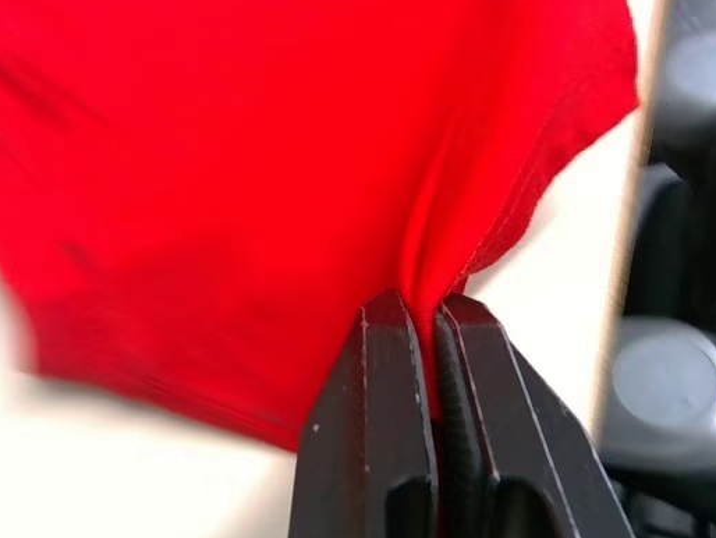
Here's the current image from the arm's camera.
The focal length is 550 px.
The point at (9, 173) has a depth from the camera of 13.3cm.
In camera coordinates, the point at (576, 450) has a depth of 6.1cm.
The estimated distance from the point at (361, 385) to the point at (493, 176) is 4.3cm.
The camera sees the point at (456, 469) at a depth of 6.5cm.
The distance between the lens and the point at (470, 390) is 6.6cm.
